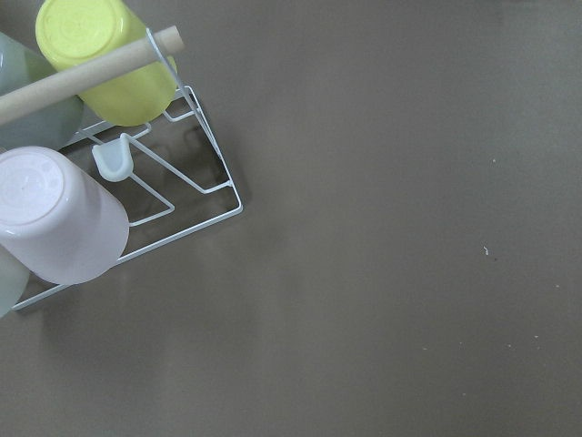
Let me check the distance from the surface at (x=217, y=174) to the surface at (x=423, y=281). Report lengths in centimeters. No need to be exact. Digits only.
21
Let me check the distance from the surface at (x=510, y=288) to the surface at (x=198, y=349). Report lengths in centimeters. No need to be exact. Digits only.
28
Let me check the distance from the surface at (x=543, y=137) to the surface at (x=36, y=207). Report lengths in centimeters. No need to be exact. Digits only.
42
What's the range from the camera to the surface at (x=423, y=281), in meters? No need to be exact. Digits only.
0.38
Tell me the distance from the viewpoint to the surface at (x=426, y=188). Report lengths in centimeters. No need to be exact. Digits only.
40
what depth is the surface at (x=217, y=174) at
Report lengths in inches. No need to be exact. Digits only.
16
